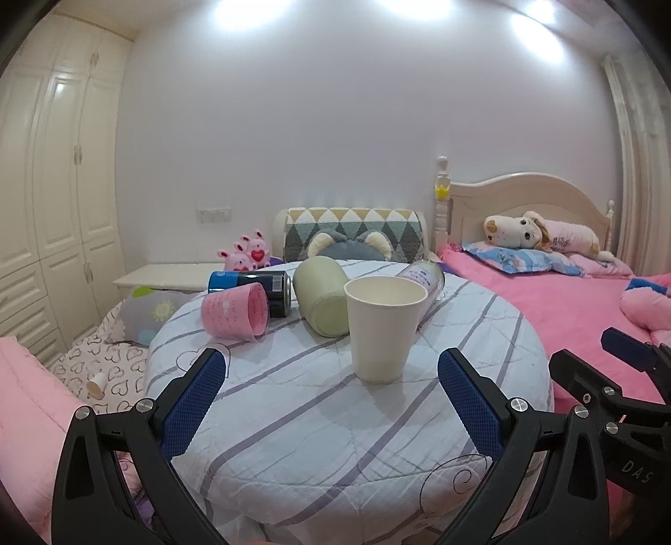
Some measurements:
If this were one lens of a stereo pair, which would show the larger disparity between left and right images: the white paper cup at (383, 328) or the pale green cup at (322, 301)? the white paper cup
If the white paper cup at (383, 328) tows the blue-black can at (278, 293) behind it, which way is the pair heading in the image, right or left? right
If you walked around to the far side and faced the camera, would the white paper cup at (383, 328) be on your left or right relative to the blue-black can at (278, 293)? left
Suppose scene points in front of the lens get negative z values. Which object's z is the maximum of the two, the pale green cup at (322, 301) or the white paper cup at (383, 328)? the white paper cup
